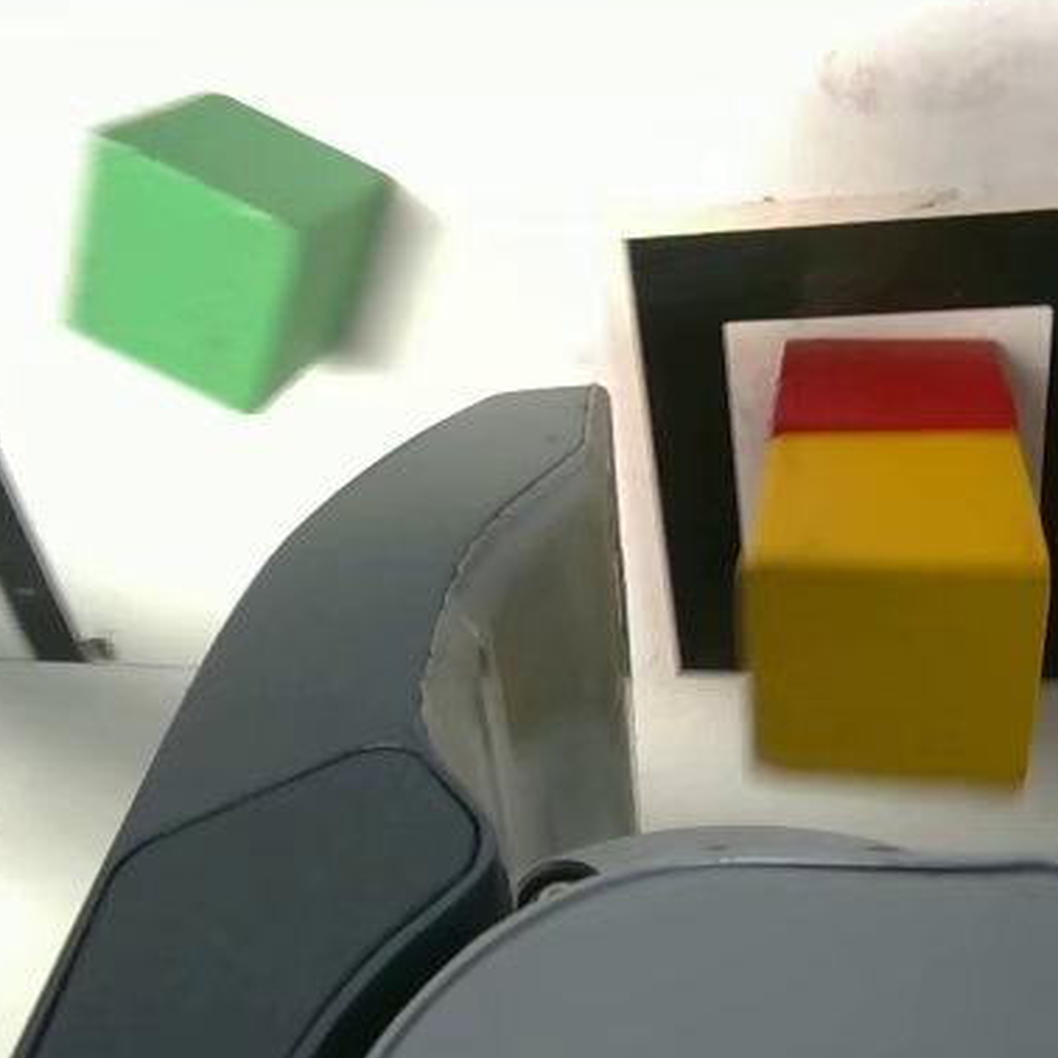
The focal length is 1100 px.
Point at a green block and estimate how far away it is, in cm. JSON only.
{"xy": [219, 250], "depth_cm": 19.0}
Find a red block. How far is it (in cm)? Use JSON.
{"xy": [891, 382], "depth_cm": 19.5}
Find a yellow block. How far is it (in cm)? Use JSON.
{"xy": [891, 608], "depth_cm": 15.1}
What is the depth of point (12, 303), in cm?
25.3
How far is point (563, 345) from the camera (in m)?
0.228
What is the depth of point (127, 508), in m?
0.276
